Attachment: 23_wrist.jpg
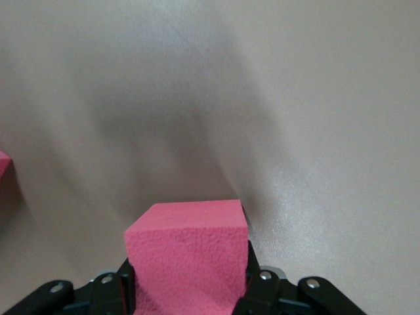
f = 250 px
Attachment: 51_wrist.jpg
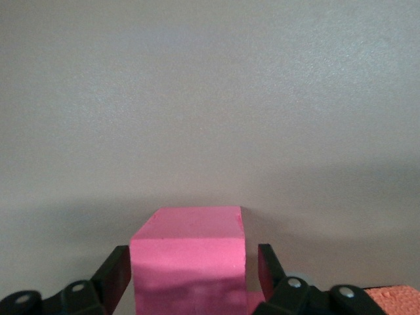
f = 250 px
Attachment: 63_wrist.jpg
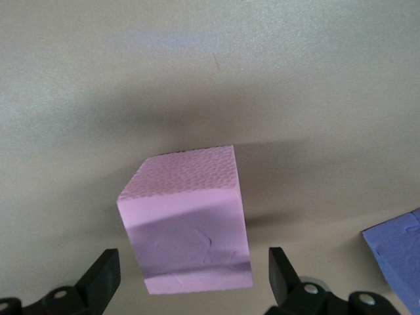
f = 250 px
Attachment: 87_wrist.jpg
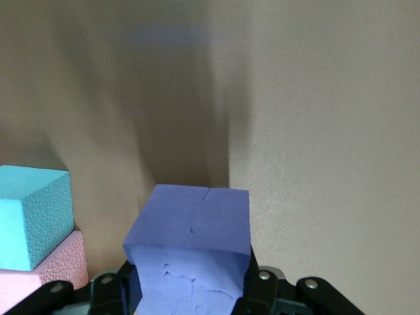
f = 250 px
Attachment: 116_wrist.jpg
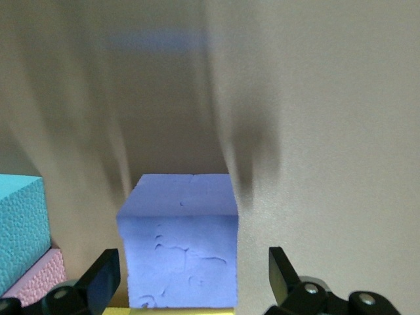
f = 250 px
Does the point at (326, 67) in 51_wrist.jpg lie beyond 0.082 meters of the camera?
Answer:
Yes.
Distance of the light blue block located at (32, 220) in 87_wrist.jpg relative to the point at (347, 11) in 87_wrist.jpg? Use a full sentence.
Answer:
distance from the point at (347, 11) in 87_wrist.jpg to the light blue block located at (32, 220) in 87_wrist.jpg is roughly 0.282 meters
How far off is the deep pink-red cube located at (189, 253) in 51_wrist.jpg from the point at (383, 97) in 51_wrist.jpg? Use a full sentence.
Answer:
The point at (383, 97) in 51_wrist.jpg and the deep pink-red cube located at (189, 253) in 51_wrist.jpg sit about 0.165 meters from each other.
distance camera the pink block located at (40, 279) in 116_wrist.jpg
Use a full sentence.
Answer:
Relative to the camera, the pink block located at (40, 279) in 116_wrist.jpg sits at a depth of 0.181 meters.
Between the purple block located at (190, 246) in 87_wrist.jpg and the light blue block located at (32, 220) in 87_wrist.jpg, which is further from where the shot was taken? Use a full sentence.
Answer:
Given the light blue block located at (32, 220) in 87_wrist.jpg and the purple block located at (190, 246) in 87_wrist.jpg, the farther one from the lens is the light blue block.
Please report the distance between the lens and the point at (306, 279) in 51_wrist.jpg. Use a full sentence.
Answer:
As far as I can tell, the point at (306, 279) in 51_wrist.jpg is 0.186 meters from the camera.
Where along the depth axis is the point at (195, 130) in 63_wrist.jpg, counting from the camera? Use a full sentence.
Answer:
The photo places the point at (195, 130) in 63_wrist.jpg at a depth of 0.168 meters.
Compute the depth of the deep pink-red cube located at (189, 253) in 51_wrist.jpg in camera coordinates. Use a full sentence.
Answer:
The deep pink-red cube located at (189, 253) in 51_wrist.jpg has a depth from the camera of 0.129 meters.
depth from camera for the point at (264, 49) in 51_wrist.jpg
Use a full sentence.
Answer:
Measured from the camera, the point at (264, 49) in 51_wrist.jpg is 0.176 meters away.
